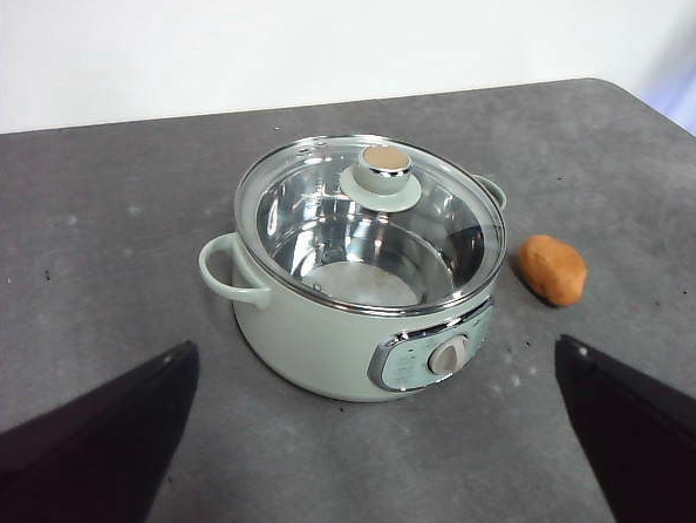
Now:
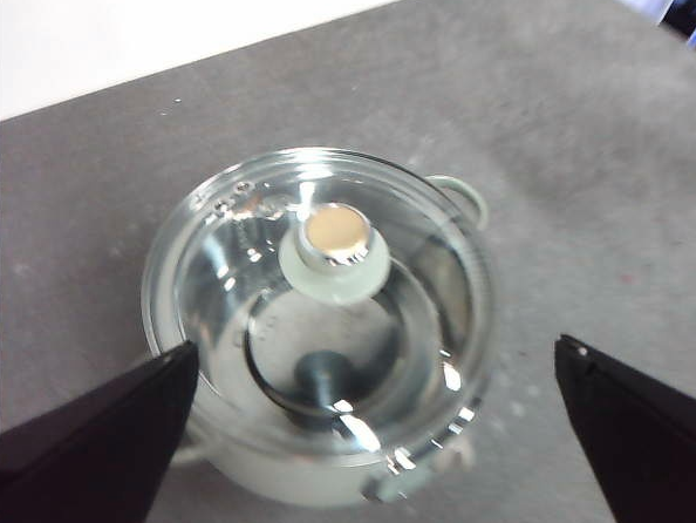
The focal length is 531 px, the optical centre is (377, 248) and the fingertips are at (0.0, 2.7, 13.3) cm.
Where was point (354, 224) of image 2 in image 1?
[399, 158]
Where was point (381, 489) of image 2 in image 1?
[383, 359]
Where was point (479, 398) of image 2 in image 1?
[479, 312]
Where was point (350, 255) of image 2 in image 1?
[392, 171]
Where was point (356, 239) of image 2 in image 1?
[398, 167]
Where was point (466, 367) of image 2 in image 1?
[471, 286]
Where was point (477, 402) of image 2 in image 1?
[474, 311]
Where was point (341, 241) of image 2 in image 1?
[387, 165]
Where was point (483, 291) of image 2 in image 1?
[494, 246]
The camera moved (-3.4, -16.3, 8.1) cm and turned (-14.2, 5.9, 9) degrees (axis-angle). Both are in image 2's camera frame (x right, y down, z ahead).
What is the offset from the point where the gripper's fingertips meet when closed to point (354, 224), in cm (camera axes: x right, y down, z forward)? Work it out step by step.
In image 1: (399, 158)
Lens distortion: small
Without the rotation = (399, 158) rotated by (14.2, -5.9, -9) degrees = (317, 15)
Shift in y = 15 - 224 = -209 px
Pixels from centre = 15 - 248 = -233 px
Depth = (focal length * move down - pixels from centre * move ahead) / shift = (531 * (-16.3) - (-233) * 8.1) / (-209) = (-8655.3 - (-1887.3)) / (-209) = -6768 / (-209) = 32.4 cm
Right of the camera = (x - centre x) * depth / focal length = (354 - 377) * 32.4 / 531 = -1.4 cm
Down from the camera = (y - centre y) * depth / focal length = (224 - 248) * 32.4 / 531 = -1.5 cm
Offset = (right, down, depth) - fingertips = (-1.4, -1.5, 32.4) - (0.0, 2.7, 13.3) = (-1.4, -4.2, 19.1) cm
Would the fingertips close on that exact spot? no
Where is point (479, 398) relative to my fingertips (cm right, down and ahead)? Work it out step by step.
In image 1: (479, 312)
Lens distortion: small
Without the rotation = (479, 312) rotated by (14.2, -5.9, -9) degrees = (422, 168)
Shift in y = 168 - 398 = -230 px
Pixels from centre = 168 - 248 = -80 px
Depth = (focal length * move down - pixels from centre * move ahead) / shift = (531 * (-16.3) - (-80) * 8.1) / (-230) = (-8655.3 - (-648)) / (-230) = -8007.3 / (-230) = 34.8 cm
Right of the camera = (x - centre x) * depth / focal length = (479 - 377) * 34.8 / 531 = 6.7 cm
Down from the camera = (y - centre y) * depth / focal length = (398 - 248) * 34.8 / 531 = 9.8 cm
Offset = (right, down, depth) - fingertips = (6.7, 9.8, 34.8) - (0.0, 2.7, 13.3) = (6.7, 7.1, 21.5) cm
Would the fingertips close on that exact spot? no
